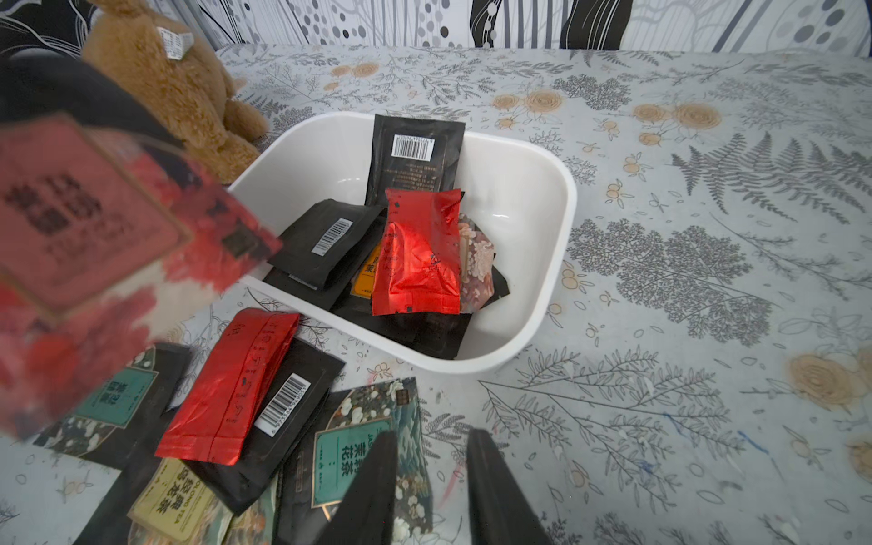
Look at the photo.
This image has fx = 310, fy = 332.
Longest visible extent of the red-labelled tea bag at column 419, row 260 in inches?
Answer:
2.9 inches
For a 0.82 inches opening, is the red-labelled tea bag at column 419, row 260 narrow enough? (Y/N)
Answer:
N
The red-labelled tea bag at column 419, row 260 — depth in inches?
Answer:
7.1 inches
